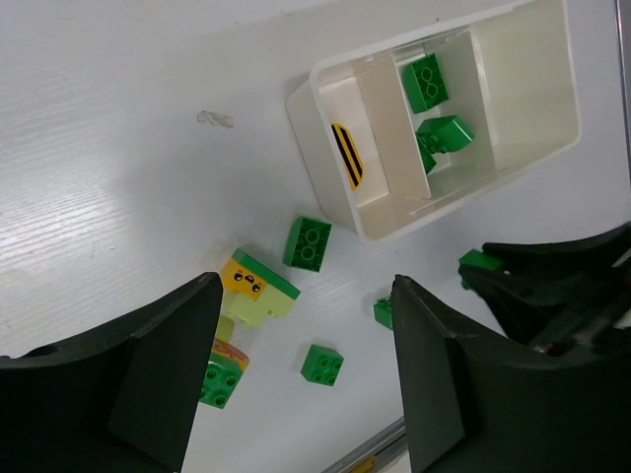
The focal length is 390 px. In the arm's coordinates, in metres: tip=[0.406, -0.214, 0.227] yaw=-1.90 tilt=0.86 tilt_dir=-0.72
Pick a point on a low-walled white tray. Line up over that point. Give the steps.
Low-walled white tray: pixel (434, 209)
Going straight down, the gripper lands at: (211, 235)
Error right in the image ≈ 0.169 m
Error up in the image ≈ 0.025 m
Image right, in the arm's axes = (cos(yaw), sin(yaw)) = (cos(-1.90), sin(-1.90)) = (-0.323, -0.946)
Image up, in the arm's axes = (-sin(yaw), cos(yaw)) = (0.946, -0.323)
Move = error right × image right + error up × image up = 0.169 × (-0.323, -0.946) + 0.025 × (0.946, -0.323) = (-0.031, -0.168) m
Target = tip + move = (0.406, -0.214) + (-0.031, -0.168) = (0.375, -0.382) m
Length of the move = √((-0.031)² + (-0.168)²) = 0.171 m
Lined up before moving (within 0.02 m)? 0.171 ≥ 0.02, so no
